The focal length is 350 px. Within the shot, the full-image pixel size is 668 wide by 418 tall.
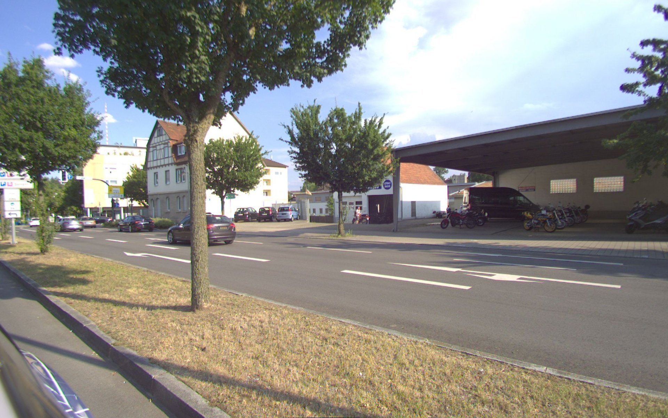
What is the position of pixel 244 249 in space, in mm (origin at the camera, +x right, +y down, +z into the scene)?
(-3518, 1681, 14385)

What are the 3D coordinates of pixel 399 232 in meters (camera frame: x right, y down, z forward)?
(4.21, 1.41, 20.73)

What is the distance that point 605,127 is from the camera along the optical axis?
56.7ft

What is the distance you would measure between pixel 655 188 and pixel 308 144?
91.3ft

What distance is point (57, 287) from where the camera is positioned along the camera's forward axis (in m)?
6.44

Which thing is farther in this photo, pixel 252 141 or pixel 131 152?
pixel 131 152

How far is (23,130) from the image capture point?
10005mm

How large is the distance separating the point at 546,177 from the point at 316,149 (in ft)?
82.7

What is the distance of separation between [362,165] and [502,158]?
11844mm

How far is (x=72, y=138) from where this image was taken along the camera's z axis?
1090 cm

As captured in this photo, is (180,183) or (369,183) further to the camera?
(180,183)

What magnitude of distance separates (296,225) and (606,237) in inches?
872

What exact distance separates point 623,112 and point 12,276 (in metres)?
20.8

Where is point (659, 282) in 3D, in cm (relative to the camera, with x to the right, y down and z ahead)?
(638, 139, 669)

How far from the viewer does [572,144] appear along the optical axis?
21584 millimetres

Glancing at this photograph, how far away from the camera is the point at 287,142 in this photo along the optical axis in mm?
19729

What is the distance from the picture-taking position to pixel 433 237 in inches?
683

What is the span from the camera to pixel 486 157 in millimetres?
24831

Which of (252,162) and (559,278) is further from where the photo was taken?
(252,162)

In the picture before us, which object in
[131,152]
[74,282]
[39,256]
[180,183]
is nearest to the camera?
[74,282]

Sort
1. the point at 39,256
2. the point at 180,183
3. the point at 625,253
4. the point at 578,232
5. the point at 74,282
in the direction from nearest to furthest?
the point at 74,282 → the point at 625,253 → the point at 39,256 → the point at 578,232 → the point at 180,183

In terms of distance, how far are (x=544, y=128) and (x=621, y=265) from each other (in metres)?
8.93

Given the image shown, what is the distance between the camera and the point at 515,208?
2659 cm
